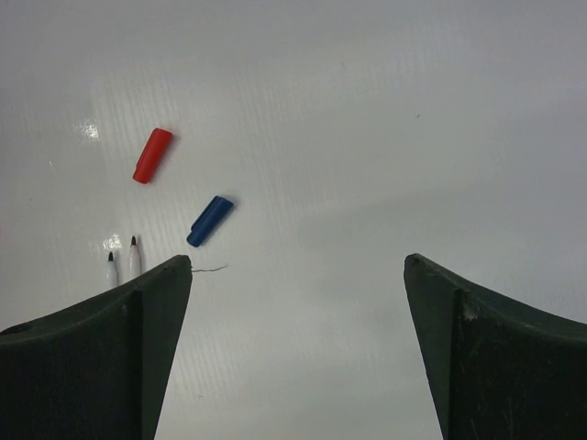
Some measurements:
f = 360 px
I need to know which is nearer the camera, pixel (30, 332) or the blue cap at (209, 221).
pixel (30, 332)
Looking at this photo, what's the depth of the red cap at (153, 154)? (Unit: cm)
25.1
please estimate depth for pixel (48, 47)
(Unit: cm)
26.0
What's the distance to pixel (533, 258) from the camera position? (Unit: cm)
23.8
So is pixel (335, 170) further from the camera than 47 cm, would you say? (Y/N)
N
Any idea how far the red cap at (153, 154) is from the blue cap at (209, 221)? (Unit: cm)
6.1
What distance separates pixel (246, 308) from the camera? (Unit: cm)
26.1
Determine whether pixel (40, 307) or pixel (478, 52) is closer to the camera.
pixel (478, 52)
